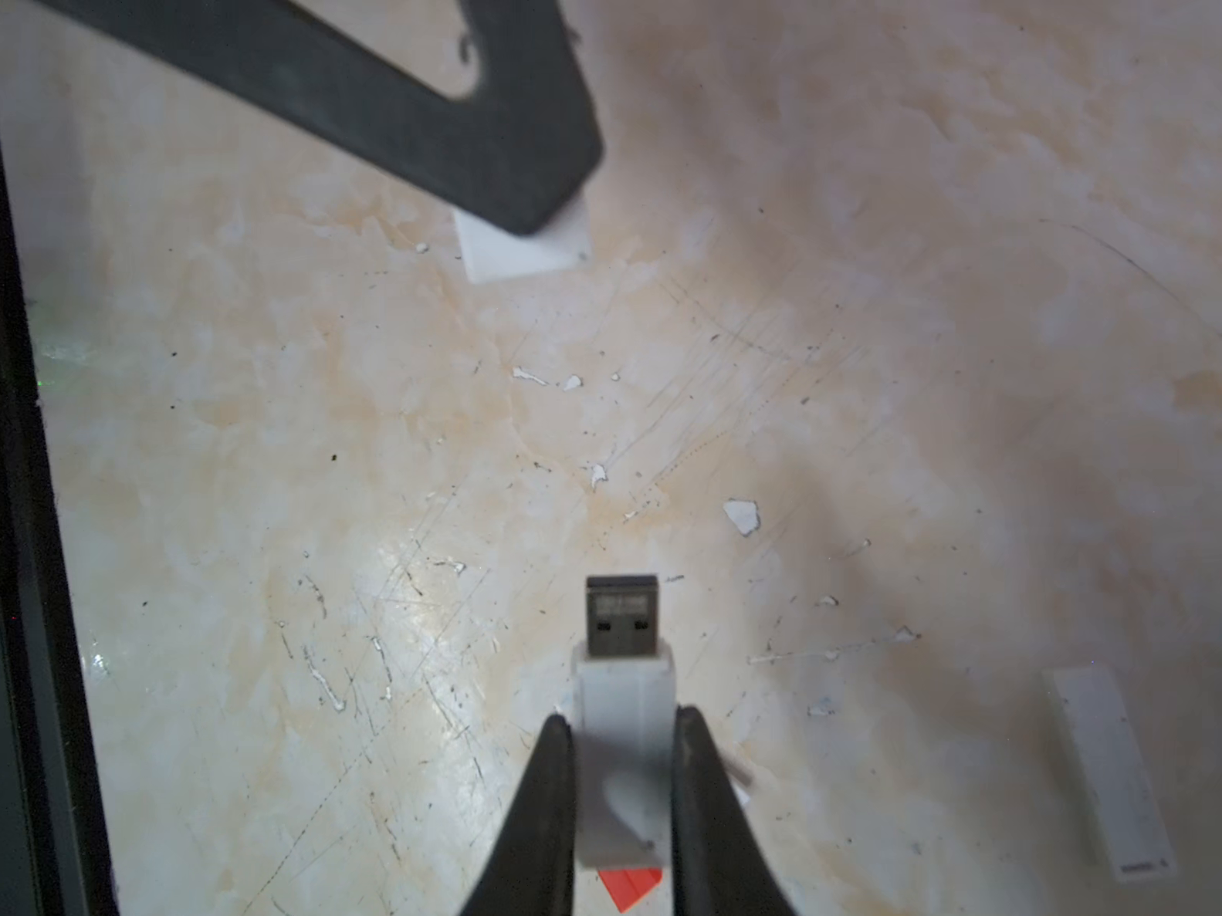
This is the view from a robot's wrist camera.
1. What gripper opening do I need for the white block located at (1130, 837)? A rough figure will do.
2 centimeters
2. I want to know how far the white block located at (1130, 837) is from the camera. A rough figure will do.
16 centimeters
